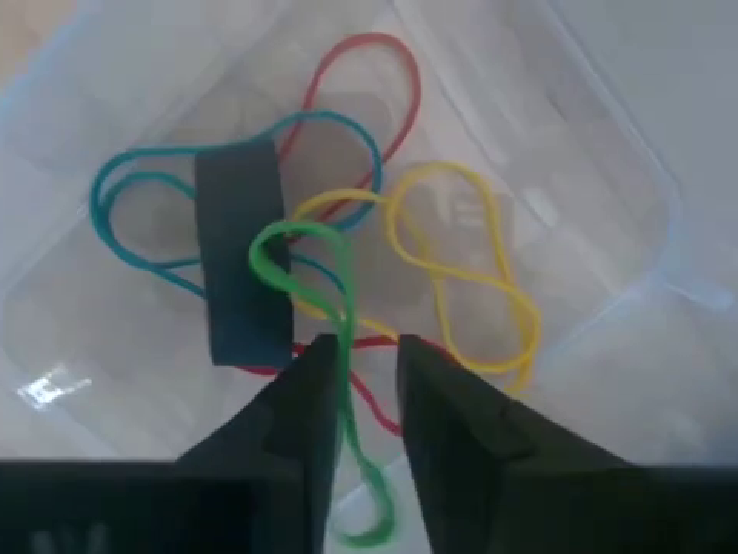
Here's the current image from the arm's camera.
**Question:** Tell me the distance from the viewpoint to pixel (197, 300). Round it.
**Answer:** That's 0.14 m.

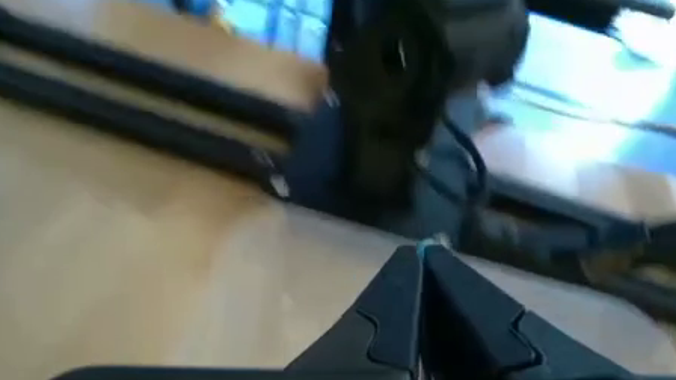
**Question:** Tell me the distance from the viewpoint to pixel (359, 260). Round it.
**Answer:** That's 0.31 m.

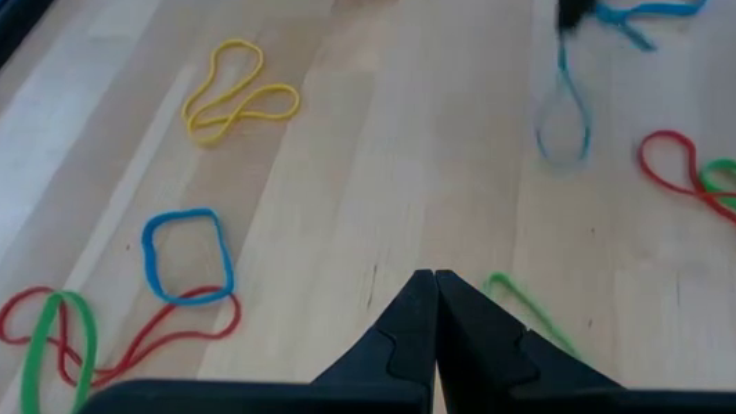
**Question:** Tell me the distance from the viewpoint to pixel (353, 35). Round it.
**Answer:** That's 0.31 m.

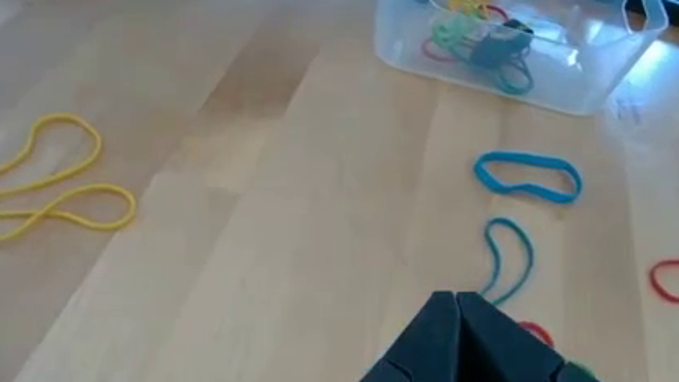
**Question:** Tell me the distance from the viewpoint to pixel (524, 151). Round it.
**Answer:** That's 0.35 m.

